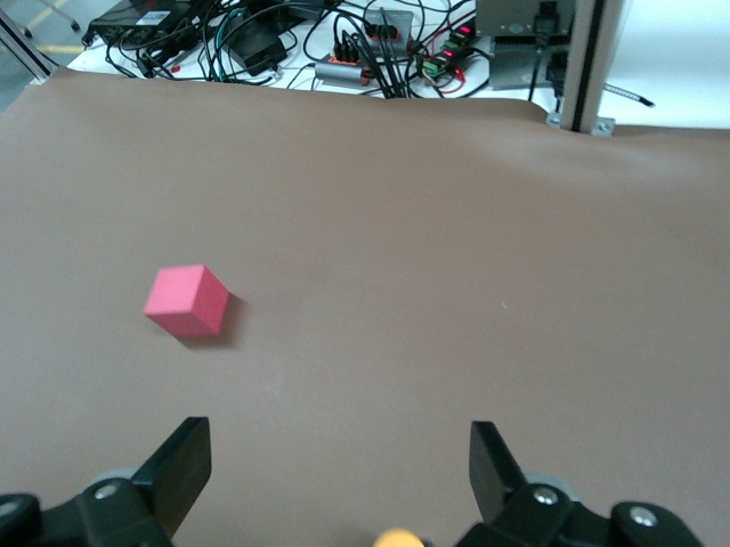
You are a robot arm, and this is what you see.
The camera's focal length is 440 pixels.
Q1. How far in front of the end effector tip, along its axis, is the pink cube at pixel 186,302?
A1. Approximately 12.0 in.

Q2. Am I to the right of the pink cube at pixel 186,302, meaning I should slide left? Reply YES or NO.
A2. YES.

